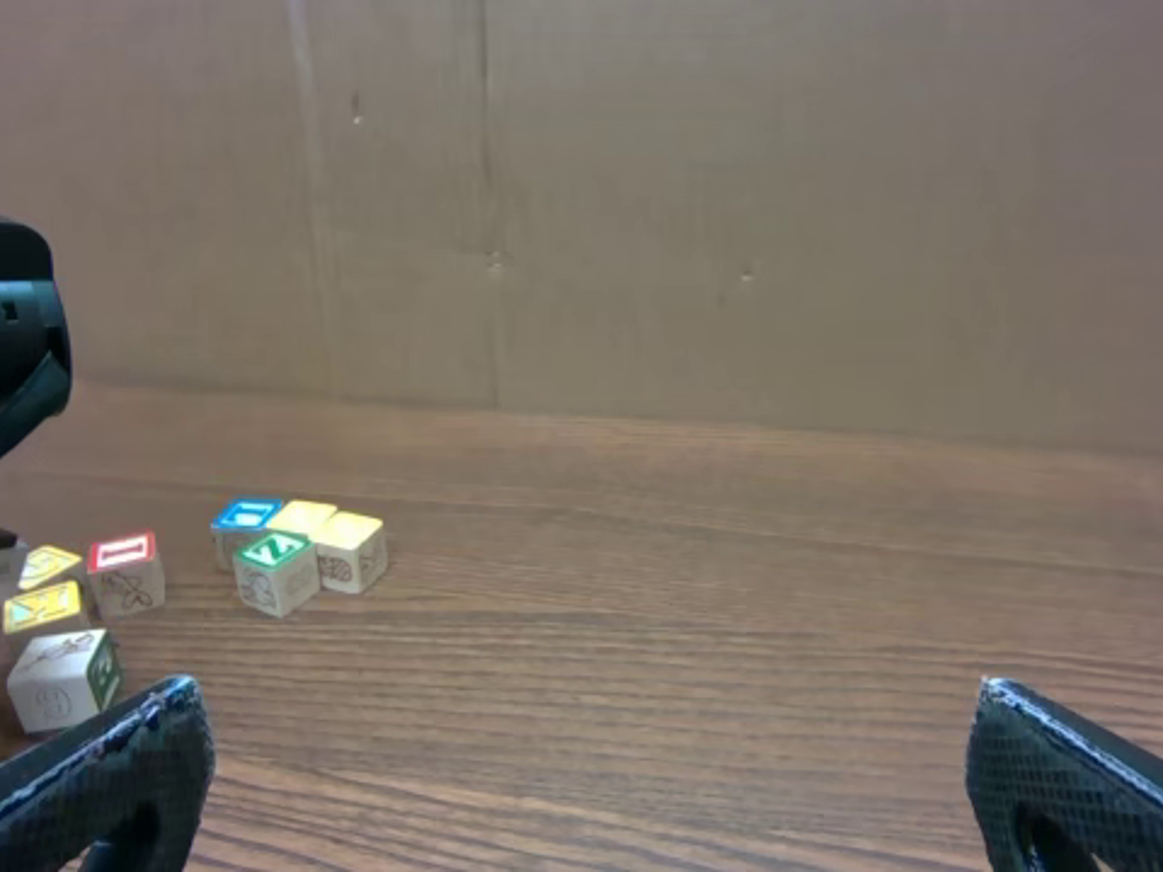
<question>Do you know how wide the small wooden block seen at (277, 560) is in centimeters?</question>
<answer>4.0 centimeters</answer>
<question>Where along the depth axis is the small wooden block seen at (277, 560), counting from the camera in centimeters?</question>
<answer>39.8 centimeters</answer>
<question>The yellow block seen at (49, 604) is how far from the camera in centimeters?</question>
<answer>36.6 centimeters</answer>
